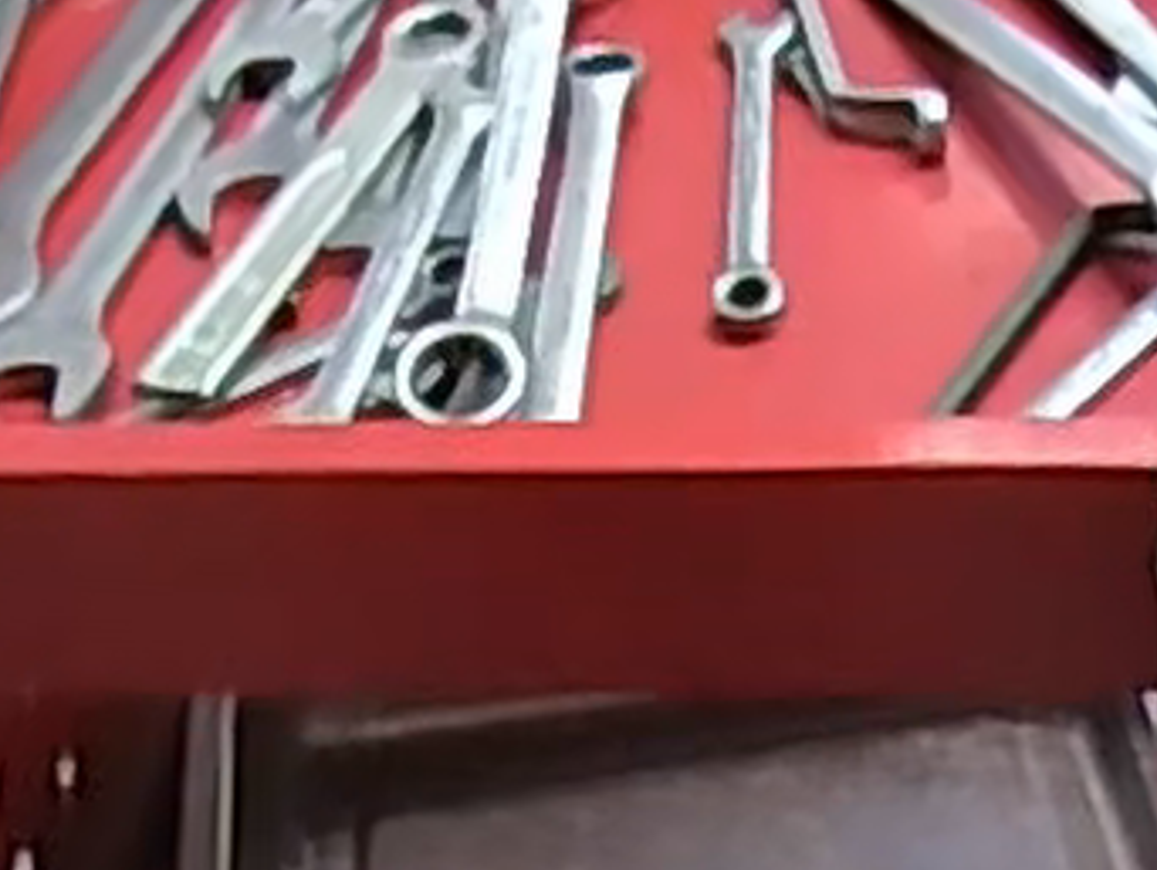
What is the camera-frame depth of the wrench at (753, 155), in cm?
61.1
